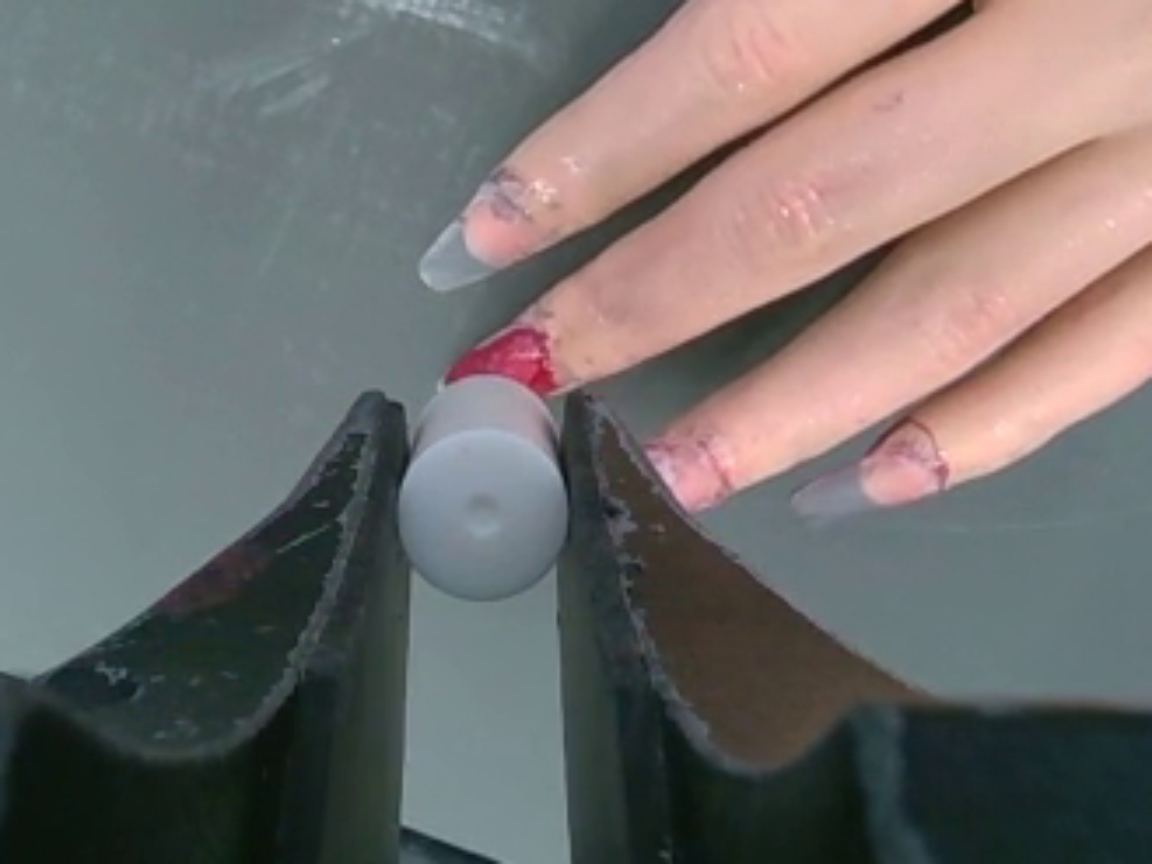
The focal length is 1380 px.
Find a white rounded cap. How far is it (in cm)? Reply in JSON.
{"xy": [484, 494], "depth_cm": 11.7}
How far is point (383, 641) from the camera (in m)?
0.08
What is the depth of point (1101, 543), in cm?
19.2
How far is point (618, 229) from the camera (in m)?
0.19
